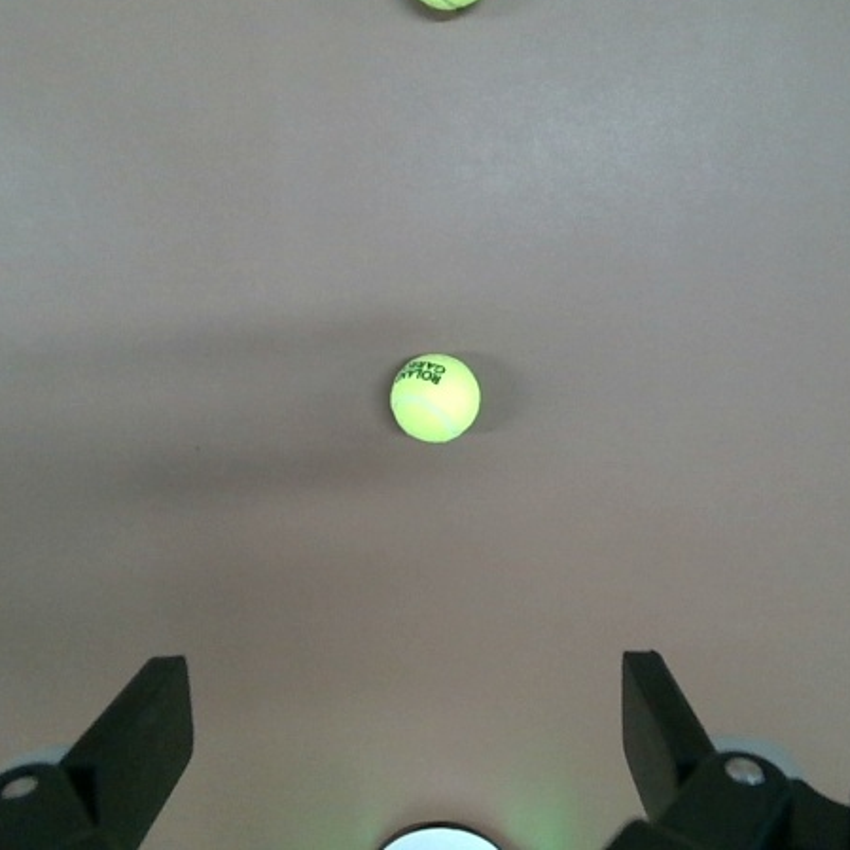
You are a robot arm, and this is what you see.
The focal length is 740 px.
Query: Range to the yellow-green tennis ball located at x=436, y=390?
(A) 104.0 centimetres
(B) 53.9 centimetres
Result: (B) 53.9 centimetres
Query: Edge to edge, how wide is the yellow-green tennis ball located at x=436, y=390?
(A) 6.7 centimetres
(B) 14.7 centimetres
(C) 32.0 centimetres
Result: (A) 6.7 centimetres
